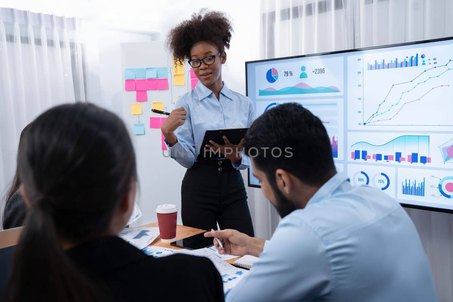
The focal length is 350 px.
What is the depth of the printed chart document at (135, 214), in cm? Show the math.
Endpoints: (135, 203), (126, 225)
True size ≈ 11.6 cm
Size in the image = √((135 - 126)² + (225 - 203)²) = 24 px
Distance from the camera = focal length × true size / size in the image = 350 × 11.6 / 24 = 169.2 cm
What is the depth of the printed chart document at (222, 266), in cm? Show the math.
Endpoints: (177, 250), (227, 292)
True size ≈ 22.7 cm
Size in the image = √((227 - 177)² + (292 - 250)²) = 65 px
Distance from the camera = focal length × true size / size in the image = 350 × 22.7 / 65 = 122.2 cm
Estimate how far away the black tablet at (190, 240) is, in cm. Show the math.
Endpoints: (170, 244), (213, 239)
True size ≈ 18.5 cm
Size in the image = √((213 - 170)² + (244 - 239)²) = 43 px
Distance from the camera = focal length × true size / size in the image = 350 × 18.5 / 43 = 150.6 cm
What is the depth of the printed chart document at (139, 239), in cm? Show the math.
Endpoints: (119, 235), (159, 235)
True size ≈ 18.2 cm
Size in the image = 159 - 119 = 40 px
Distance from the camera = focal length × true size / size in the image = 350 × 18.2 / 40 = 159.2 cm
